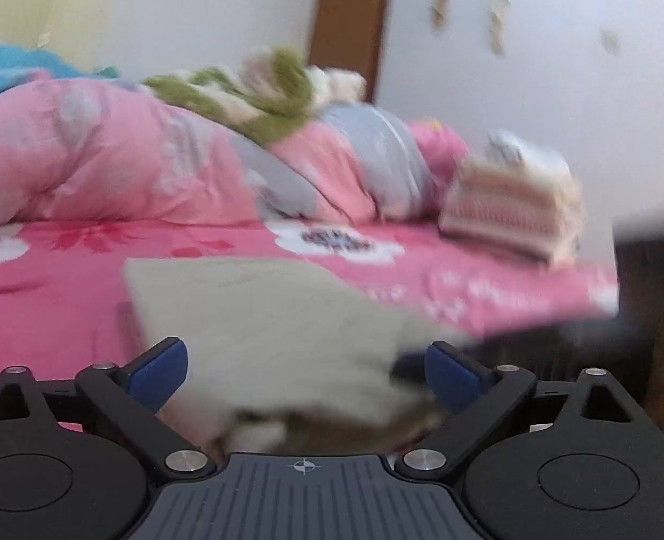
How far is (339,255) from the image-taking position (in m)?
0.625

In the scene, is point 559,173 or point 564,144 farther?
point 564,144

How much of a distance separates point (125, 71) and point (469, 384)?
2.715 metres

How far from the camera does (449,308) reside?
0.445m

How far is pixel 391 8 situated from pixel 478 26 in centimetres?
70.2

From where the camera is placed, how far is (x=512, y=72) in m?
1.637

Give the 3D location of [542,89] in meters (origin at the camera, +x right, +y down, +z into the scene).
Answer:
(0.977, -0.807, 1.532)

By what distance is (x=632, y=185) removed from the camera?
1.277 metres

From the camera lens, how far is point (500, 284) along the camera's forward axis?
1.907 ft

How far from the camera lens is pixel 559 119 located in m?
1.494

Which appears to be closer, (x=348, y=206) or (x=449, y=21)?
(x=348, y=206)

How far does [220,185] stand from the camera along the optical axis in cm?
63.6

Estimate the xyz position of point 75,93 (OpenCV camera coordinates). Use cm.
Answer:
(-38.4, -26.3, 47.4)

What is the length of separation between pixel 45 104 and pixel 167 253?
0.304 meters

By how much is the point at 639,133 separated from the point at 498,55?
0.807m

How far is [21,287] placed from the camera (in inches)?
11.65

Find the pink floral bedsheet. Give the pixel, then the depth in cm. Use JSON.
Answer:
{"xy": [8, 304], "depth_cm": 26.1}
